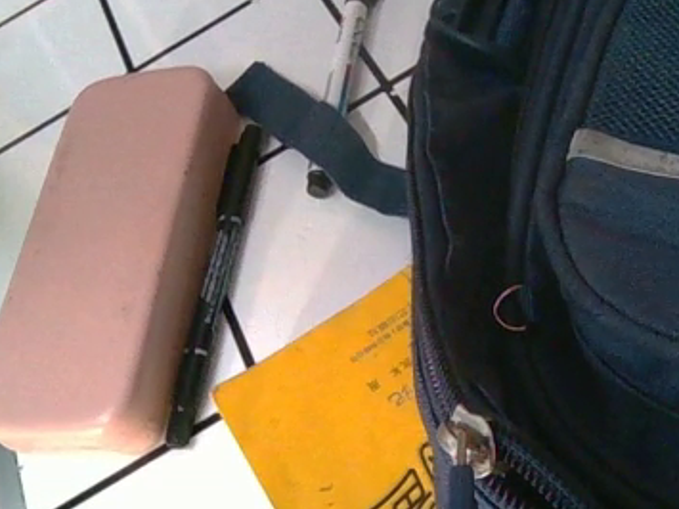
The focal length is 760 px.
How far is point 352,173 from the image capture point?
0.31 metres

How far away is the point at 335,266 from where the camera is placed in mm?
291

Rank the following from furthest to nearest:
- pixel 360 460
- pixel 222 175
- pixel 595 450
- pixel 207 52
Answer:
pixel 207 52
pixel 222 175
pixel 360 460
pixel 595 450

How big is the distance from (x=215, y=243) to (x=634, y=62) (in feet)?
0.57

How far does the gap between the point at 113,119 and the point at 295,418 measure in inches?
6.54

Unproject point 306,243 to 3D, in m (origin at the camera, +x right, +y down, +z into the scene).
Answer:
(-0.012, -0.004, 0.302)

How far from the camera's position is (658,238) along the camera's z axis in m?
0.16

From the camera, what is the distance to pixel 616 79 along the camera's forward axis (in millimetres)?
193

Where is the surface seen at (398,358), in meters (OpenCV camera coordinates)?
(0.019, 0.034, 0.241)

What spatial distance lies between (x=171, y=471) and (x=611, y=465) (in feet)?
0.55

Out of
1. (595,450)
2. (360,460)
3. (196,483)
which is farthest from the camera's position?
(196,483)

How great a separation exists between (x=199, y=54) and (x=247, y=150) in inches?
3.27

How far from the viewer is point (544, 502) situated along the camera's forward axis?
0.13m

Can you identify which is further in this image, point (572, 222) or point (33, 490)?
point (33, 490)

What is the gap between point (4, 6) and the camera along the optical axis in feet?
1.55

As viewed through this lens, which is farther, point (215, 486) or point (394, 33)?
point (394, 33)

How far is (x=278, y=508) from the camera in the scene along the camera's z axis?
221mm

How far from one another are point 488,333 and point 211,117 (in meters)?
0.20

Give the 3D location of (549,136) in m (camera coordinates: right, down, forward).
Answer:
(0.055, -0.031, 0.195)

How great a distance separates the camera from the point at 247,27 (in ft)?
1.26

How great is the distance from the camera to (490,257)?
0.18 m

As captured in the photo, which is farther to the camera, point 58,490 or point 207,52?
point 207,52

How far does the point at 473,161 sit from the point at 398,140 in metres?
0.12
